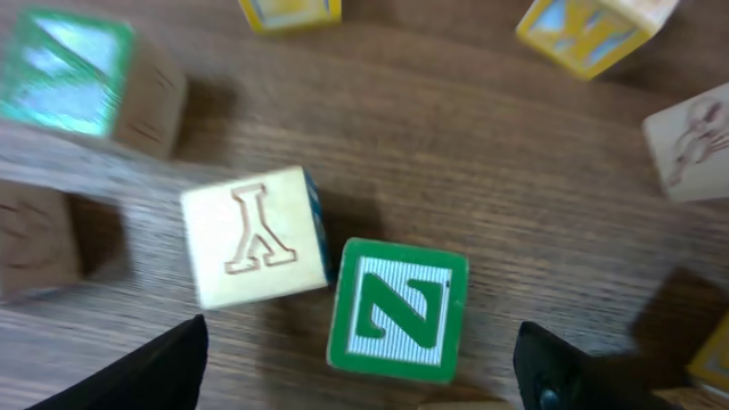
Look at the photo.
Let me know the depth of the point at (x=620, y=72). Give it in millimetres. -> ~125 mm
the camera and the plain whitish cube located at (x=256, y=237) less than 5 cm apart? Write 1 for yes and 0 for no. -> 0
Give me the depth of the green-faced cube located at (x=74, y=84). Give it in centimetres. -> ~9.1 cm
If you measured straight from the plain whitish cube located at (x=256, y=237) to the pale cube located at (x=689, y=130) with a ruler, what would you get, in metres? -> ~0.125 m
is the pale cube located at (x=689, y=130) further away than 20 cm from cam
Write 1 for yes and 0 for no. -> 0
